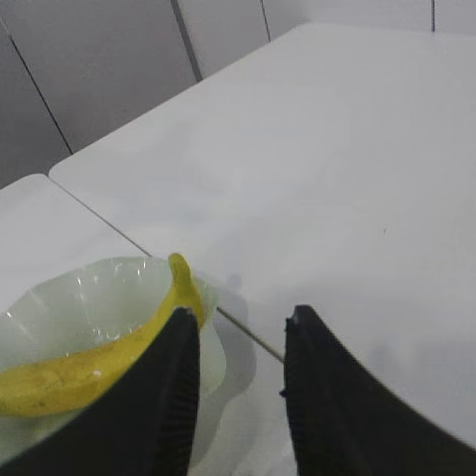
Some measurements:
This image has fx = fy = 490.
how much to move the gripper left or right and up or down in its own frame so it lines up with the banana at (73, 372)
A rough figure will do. Left by 13 centimetres / down by 20 centimetres.
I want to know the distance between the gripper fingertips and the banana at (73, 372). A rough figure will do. About 31 centimetres.
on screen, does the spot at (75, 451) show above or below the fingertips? Below.
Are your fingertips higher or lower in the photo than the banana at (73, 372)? Higher.
